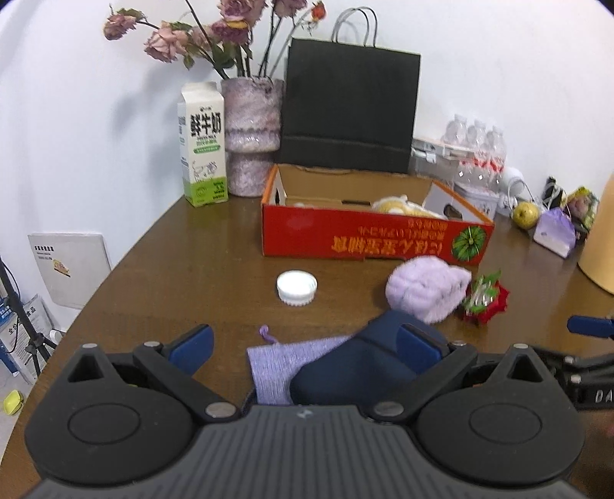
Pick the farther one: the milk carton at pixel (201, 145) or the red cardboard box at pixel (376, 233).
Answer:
milk carton
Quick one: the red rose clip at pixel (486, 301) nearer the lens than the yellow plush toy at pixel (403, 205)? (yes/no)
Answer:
Yes
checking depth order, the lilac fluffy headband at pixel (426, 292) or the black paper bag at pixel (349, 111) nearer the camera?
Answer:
lilac fluffy headband
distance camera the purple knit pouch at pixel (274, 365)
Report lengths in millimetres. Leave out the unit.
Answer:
189
